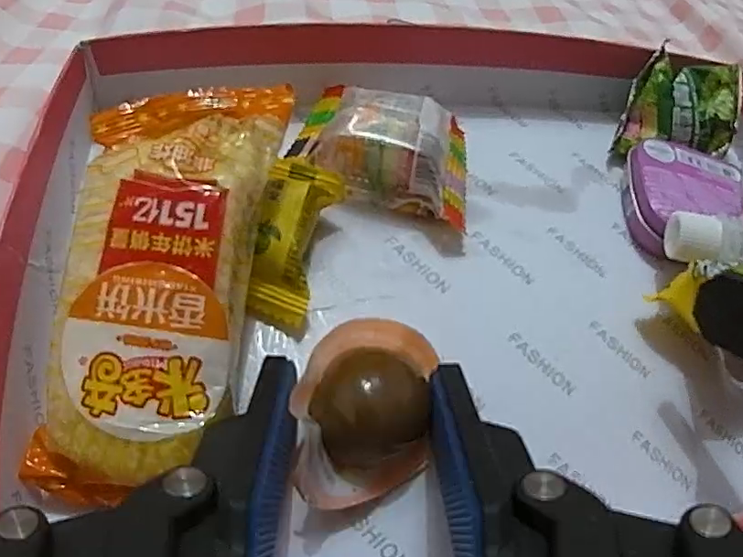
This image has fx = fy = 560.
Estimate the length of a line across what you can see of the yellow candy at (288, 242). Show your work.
Actual size ~ 4.5 cm
Edges: (264, 323), (313, 164)
Apparent size = sqrt((313 - 264)**2 + (323 - 164)**2) = 166 px
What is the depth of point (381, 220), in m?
0.161
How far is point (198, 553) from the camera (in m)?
0.067
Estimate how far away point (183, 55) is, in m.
0.171
